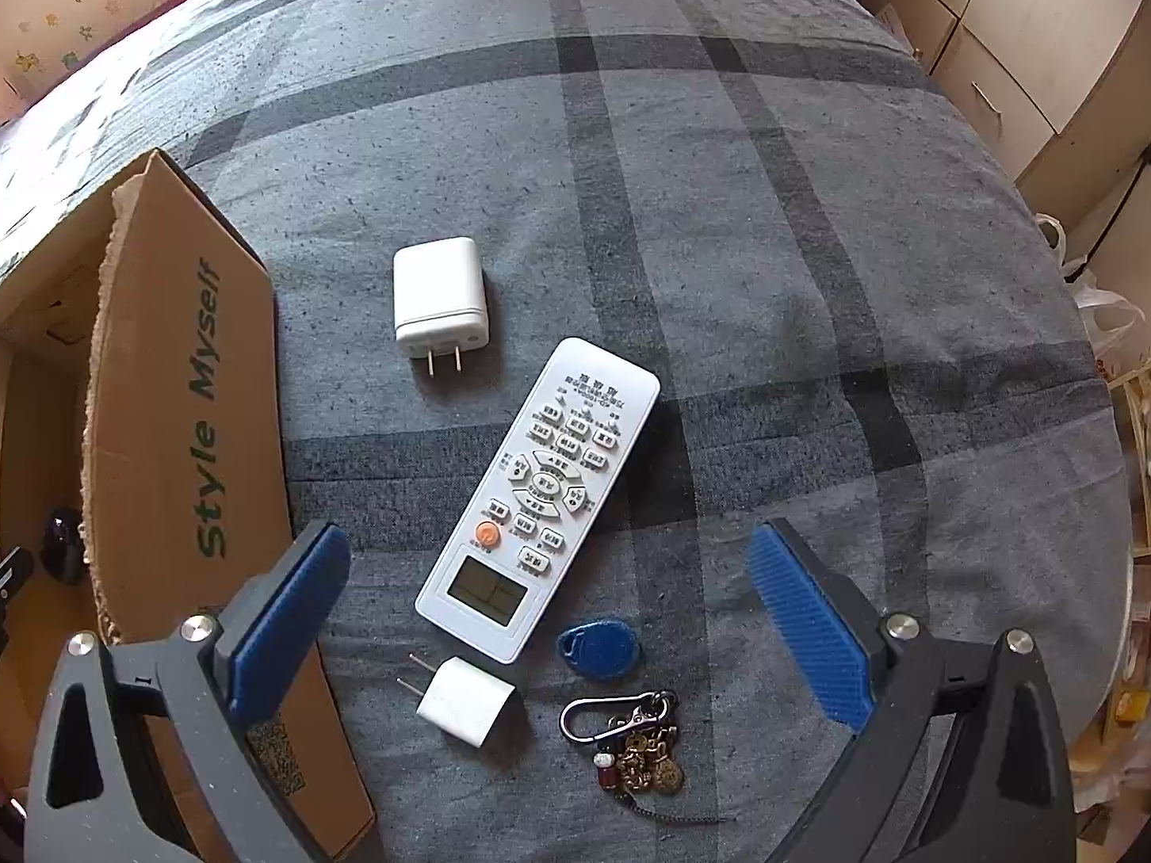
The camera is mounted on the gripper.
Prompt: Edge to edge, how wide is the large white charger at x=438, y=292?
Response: That'd be about 4.4 centimeters.

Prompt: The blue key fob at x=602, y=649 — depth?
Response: 17.3 centimeters.

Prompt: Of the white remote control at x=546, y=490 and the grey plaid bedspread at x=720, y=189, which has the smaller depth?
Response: The white remote control is nearer the lens.

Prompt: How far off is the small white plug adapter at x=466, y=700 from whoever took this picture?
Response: 15.5 centimeters, roughly.

